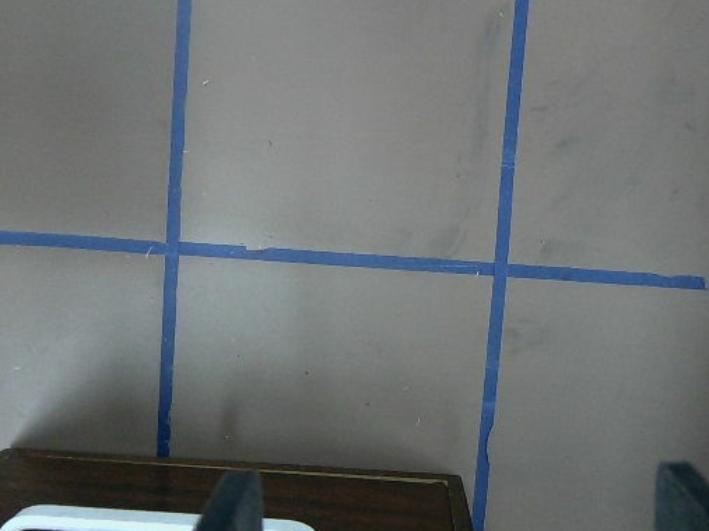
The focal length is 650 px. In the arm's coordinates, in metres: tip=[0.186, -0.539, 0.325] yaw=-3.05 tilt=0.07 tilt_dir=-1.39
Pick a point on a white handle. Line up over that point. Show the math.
White handle: pixel (46, 516)
Going straight down, the gripper lands at: (426, 309)
Gap right in the picture ~ -0.202 m
Gap up in the picture ~ -0.084 m
Picture right, in the arm's axes = (cos(yaw), sin(yaw)) = (cos(-3.05), sin(-3.05)) = (-0.996, -0.091)
Picture up, in the arm's axes = (-sin(yaw), cos(yaw)) = (0.091, -0.996)
Move = gap right * picture right + gap up * picture up = -0.202 * (-0.996, -0.091) + (-0.084) * (0.091, -0.996) = (0.194, 0.102) m
Target = tip + move = (0.186, -0.539) + (0.194, 0.102) = (0.380, -0.437) m
Length of the move = sqrt(0.194**2 + 0.102**2) = 0.219 m
Lined up before the move (within 0.02 m)? 0.219 >= 0.02, so no
